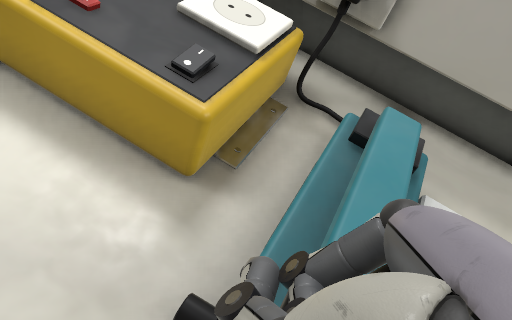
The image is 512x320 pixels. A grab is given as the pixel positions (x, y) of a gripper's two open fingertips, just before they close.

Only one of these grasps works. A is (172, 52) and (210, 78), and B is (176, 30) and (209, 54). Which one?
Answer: A

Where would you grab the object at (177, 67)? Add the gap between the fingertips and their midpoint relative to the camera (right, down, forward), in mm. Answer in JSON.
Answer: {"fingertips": [[170, 50], [216, 78]], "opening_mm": 43, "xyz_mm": [-47, -72, 312]}

